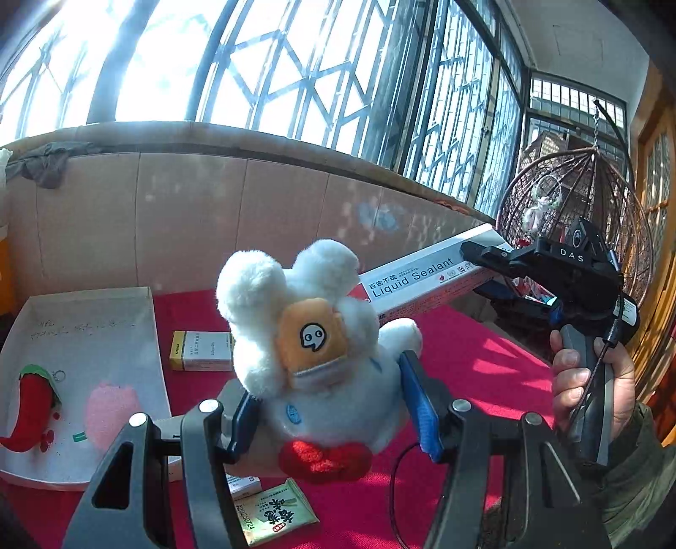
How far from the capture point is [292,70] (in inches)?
21.75

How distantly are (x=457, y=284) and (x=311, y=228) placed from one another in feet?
1.42

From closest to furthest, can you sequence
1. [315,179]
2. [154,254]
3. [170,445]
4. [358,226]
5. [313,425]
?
[170,445]
[313,425]
[154,254]
[315,179]
[358,226]

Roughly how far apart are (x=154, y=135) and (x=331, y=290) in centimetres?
43.9

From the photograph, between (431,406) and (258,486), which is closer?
(431,406)

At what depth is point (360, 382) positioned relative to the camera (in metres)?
0.09

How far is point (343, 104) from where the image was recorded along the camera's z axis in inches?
28.10

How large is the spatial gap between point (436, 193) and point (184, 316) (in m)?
0.97

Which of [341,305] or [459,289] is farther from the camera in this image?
[459,289]

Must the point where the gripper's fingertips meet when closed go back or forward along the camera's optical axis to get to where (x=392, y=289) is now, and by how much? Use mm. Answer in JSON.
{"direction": "forward", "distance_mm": 61}

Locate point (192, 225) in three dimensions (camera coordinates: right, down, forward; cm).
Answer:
(-24.7, -10.5, 39.7)

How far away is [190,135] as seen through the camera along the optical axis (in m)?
0.34

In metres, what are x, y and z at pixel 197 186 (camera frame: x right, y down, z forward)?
(-0.232, -0.168, 0.374)

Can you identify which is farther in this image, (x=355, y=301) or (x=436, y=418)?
(x=355, y=301)

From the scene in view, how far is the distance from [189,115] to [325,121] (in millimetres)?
437

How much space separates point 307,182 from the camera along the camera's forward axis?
1.701 ft

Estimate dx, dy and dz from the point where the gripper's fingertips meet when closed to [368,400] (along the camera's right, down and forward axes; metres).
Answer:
(0.013, 0.008, -0.039)

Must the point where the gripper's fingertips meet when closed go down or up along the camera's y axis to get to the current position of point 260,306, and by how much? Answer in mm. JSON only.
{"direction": "up", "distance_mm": 28}

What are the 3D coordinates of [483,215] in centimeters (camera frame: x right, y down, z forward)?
(93.4, -44.2, 140.0)

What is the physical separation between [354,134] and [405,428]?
0.88m

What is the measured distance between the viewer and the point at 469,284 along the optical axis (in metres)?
0.20

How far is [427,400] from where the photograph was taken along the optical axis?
0.08 metres

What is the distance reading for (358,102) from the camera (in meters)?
0.74

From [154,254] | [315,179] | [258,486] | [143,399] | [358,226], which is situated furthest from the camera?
[358,226]

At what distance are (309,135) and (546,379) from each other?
898 mm

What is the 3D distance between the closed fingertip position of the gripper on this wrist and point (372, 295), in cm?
7.1

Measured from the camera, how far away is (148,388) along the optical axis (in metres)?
0.23
